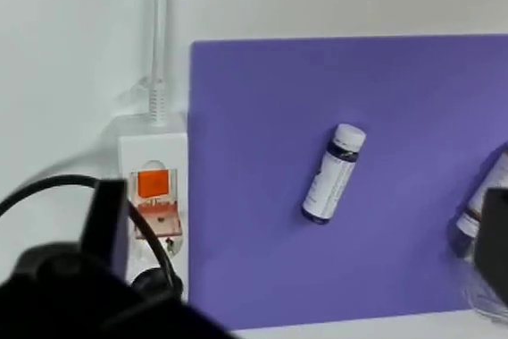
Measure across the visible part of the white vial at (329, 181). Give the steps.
True size ≈ 8.2 cm
Edges: (312, 221), (354, 126)
Size in pixels = √((354 − 312)² + (221 − 126)²) = 104 px
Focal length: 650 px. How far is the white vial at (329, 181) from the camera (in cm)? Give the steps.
Depth = focal length × true size ÷ size in pixels = 650 × 8.2 ÷ 104 = 51.2 cm
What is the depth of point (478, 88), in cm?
51.1
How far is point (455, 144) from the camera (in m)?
0.528
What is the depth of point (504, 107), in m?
0.521
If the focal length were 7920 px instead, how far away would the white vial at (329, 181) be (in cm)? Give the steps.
Depth = focal length × true size ÷ size in pixels = 7920 × 8.2 ÷ 104 = 624.5 cm
